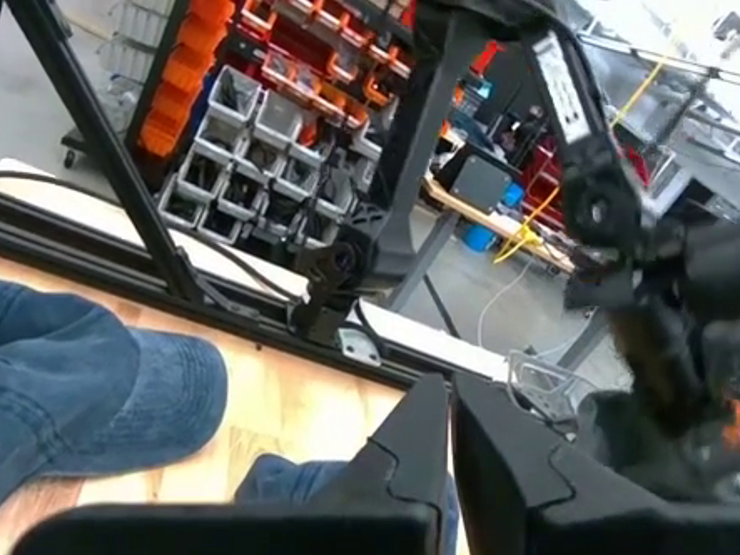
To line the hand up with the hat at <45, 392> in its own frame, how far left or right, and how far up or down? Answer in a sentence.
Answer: It's 20.9 cm to the left and 10.0 cm down in the gripper's frame.
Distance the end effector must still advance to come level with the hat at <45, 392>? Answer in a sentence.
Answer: Ignoring sideways offset, the hat at <45, 392> is ahead of the fingertips along the approach axis by 17.4 cm.
